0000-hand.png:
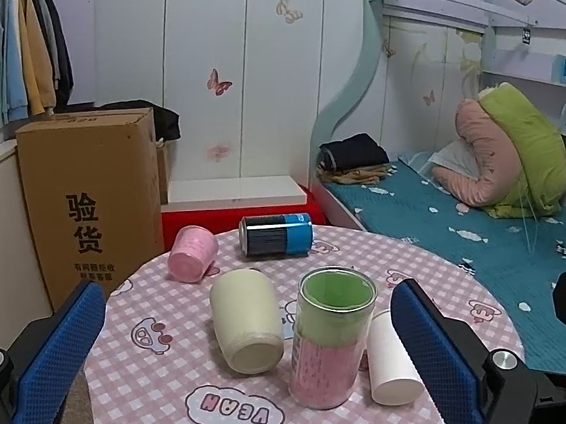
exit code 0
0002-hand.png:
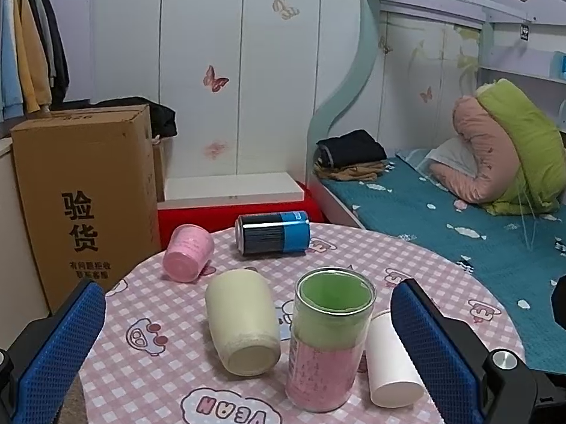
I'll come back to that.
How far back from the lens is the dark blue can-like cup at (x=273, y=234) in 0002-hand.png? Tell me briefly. Its depth is about 56.7 cm.
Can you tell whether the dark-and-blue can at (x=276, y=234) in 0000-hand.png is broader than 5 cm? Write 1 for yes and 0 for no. 1
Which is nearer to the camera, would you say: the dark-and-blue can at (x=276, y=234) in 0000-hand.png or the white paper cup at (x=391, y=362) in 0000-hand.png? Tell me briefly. The white paper cup is nearer.
